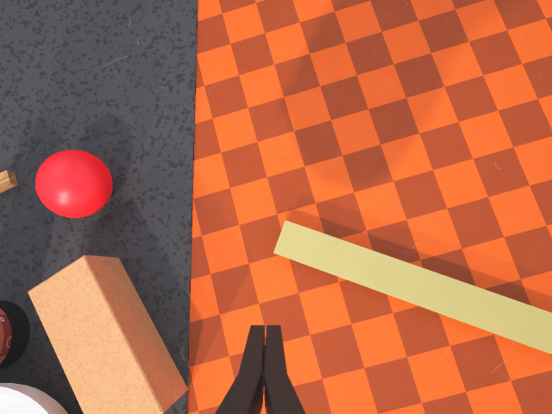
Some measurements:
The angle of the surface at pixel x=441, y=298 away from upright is 90 degrees.
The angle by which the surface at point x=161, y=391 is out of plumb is 0 degrees.
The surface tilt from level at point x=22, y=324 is 90 degrees.
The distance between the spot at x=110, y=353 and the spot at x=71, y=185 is 0.097 metres.
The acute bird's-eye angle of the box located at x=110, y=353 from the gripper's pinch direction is 58 degrees.
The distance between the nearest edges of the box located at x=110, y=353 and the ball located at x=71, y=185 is 0.029 metres.
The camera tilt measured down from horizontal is 78 degrees.
